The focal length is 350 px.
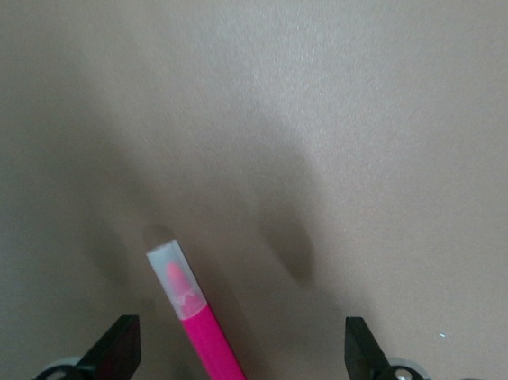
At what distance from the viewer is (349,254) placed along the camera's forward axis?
16.8cm

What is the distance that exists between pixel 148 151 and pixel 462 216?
153 mm

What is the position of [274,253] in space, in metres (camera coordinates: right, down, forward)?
(0.010, 0.031, 0.170)

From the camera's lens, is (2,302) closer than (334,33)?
No

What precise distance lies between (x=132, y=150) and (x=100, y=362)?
9.3 centimetres

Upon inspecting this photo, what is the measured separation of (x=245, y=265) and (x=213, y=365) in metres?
0.052

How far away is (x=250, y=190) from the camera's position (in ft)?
0.550

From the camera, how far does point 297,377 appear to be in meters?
0.177

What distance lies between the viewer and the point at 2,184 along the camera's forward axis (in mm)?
175

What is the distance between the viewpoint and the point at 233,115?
16.4cm

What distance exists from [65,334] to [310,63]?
0.601ft

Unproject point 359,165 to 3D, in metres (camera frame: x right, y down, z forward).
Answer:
(0.050, -0.011, 0.163)

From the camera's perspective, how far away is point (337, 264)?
0.554 ft

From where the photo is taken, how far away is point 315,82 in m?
0.160

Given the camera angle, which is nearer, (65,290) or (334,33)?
(334,33)

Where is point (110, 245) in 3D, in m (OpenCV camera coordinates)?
(-0.071, 0.028, 0.175)

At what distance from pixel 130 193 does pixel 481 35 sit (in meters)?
0.179

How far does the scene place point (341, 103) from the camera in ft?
0.526

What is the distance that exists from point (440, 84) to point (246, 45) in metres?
0.091

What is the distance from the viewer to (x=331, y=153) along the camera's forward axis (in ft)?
0.535
